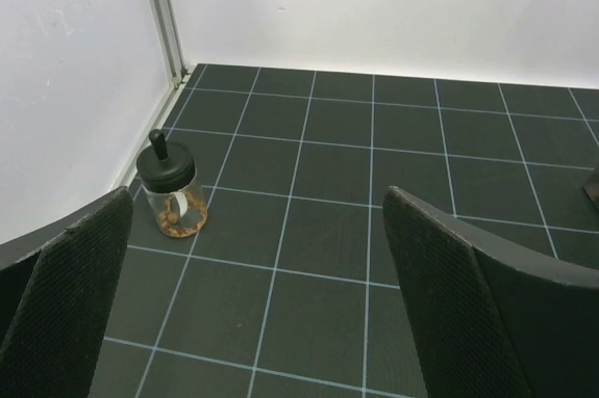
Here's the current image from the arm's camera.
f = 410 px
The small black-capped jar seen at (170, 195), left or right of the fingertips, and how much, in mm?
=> I'd say 101 mm to the left.
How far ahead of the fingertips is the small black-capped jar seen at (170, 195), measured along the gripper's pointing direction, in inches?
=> Approx. 6.7 in.
